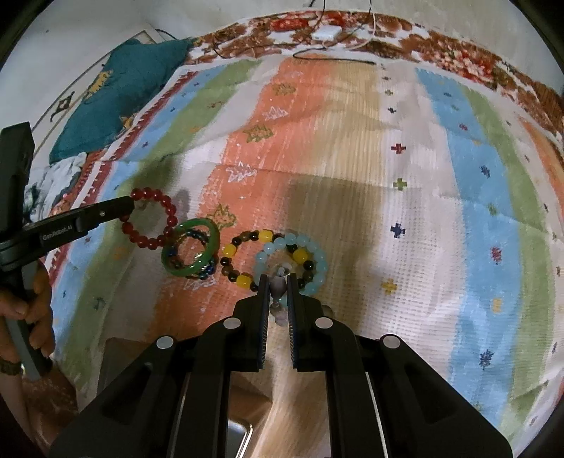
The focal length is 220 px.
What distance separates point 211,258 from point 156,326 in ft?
0.34

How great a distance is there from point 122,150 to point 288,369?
21.16 inches

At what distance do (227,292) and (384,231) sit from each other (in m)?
0.16

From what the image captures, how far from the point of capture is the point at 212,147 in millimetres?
286

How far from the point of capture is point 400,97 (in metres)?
0.29

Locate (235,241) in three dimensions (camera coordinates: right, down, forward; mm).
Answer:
(-46, 11, 215)

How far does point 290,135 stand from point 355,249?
0.18 metres

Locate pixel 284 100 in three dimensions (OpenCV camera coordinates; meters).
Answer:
(0.006, -0.223, 0.323)

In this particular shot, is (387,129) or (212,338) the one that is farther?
(387,129)

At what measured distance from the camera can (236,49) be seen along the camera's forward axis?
1.675ft

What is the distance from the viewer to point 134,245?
0.25 meters

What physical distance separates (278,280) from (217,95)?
0.43m

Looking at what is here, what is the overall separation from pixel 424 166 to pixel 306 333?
0.24 metres

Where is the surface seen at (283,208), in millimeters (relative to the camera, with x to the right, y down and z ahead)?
(3, -24, 229)

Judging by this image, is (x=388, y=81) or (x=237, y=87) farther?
(x=237, y=87)

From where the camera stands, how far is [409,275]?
0.17m

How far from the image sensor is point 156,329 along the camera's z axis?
19.1 centimetres

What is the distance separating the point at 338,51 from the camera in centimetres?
40.0

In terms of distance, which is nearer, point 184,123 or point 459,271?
point 459,271

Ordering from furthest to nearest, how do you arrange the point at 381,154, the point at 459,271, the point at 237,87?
the point at 237,87 → the point at 381,154 → the point at 459,271

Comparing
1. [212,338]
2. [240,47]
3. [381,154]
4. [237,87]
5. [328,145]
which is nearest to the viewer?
[212,338]

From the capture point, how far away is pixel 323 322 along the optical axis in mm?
78

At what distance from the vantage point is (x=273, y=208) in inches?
9.11
